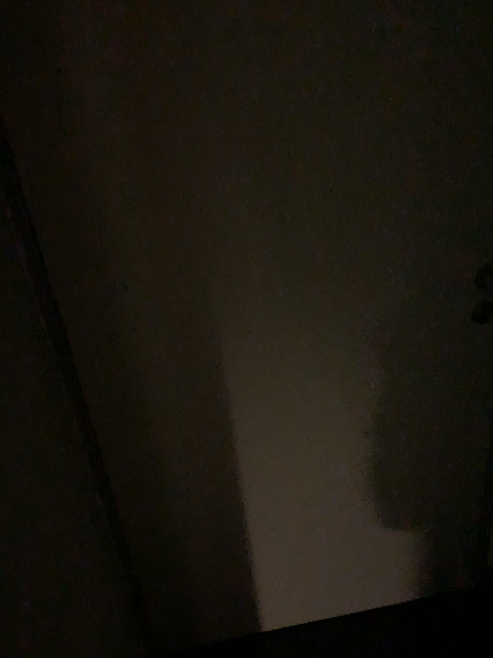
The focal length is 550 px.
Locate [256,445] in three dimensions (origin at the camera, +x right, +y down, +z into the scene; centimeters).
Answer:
(3, 28, 127)

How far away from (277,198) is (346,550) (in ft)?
3.21

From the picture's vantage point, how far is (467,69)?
96 centimetres

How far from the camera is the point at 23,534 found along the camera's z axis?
798 millimetres

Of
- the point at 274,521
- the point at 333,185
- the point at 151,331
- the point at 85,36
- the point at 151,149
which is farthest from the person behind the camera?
the point at 274,521

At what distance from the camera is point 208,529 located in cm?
137

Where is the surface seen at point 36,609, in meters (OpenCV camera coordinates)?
(-0.31, 0.43, 0.81)

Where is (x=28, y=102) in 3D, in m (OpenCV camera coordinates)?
(-0.35, -0.35, 0.88)

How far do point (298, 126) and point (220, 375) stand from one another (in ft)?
1.72

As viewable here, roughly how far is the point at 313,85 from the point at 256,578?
122cm

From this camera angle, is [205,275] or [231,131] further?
[205,275]

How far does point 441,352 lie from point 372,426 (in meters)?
0.24

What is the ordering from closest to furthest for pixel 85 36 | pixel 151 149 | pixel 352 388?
pixel 85 36 < pixel 151 149 < pixel 352 388

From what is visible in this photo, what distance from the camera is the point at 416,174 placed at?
1037 mm

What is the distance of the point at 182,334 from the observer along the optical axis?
3.65 feet

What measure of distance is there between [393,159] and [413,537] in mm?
1028

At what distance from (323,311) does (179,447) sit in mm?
449

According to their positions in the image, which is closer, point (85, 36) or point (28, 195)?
point (85, 36)

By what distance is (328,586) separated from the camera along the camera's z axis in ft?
4.99

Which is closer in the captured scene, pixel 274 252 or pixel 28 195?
pixel 28 195

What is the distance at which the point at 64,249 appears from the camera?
1.00 metres

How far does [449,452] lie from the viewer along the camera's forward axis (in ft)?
4.50

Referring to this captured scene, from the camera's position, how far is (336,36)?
0.91 m
